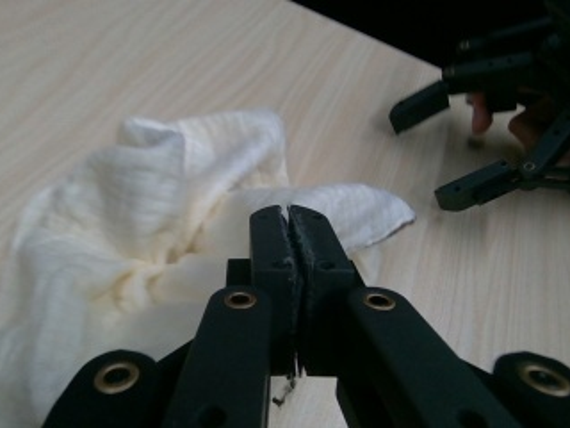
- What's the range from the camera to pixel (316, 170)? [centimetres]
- 24.9 cm
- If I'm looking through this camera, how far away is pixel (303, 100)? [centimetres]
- 29.1 cm
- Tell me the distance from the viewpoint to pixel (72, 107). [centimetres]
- 22.3 cm
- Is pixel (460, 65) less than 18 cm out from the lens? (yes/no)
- No
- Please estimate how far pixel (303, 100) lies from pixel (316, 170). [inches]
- 2.8 in
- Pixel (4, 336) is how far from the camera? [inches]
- 5.6 in
